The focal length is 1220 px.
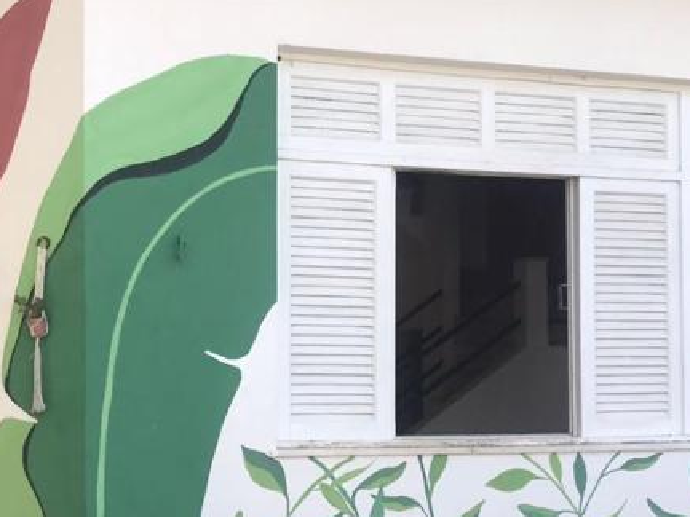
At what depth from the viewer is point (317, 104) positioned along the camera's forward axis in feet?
13.3

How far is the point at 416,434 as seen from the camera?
4251 millimetres

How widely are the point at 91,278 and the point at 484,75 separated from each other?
1562 millimetres

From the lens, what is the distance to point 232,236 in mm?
3823

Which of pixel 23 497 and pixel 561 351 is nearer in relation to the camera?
pixel 23 497

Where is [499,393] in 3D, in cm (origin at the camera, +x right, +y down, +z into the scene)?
(89, 79, 711)

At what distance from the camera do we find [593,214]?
14.5 feet

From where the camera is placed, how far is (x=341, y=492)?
388 centimetres

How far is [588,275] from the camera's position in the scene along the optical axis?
4394mm

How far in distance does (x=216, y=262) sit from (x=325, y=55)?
0.80 meters

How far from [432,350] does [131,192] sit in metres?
3.99

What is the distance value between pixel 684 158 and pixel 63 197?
2.27 m

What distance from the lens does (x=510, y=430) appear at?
227 inches

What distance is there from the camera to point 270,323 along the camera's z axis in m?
3.84

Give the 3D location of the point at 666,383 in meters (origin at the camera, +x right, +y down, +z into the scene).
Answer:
(1.16, 0.46, 4.45)

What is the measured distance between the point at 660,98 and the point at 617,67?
0.83ft

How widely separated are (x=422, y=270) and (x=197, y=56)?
7.00ft

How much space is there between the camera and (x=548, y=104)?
4.39 metres

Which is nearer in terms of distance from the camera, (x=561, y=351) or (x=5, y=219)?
(x=5, y=219)

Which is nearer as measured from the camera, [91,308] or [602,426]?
[91,308]

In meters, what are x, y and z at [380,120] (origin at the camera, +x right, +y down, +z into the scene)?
(0.12, -0.46, 4.14)
